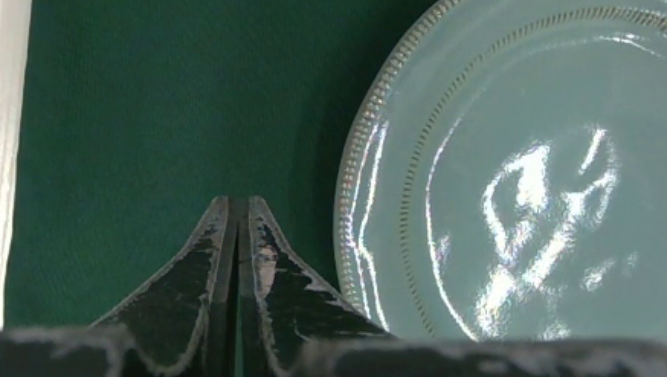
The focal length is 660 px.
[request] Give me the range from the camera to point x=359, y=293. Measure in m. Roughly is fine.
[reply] About 0.26 metres from the camera.
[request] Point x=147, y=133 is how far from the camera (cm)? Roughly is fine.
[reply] Its depth is about 24 centimetres.
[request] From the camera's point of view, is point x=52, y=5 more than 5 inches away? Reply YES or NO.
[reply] YES
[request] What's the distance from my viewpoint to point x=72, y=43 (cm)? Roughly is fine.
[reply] Roughly 23 centimetres.
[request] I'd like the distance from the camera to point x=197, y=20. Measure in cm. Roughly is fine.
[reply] I'd estimate 24 centimetres.
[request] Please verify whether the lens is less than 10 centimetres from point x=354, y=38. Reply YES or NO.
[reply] NO
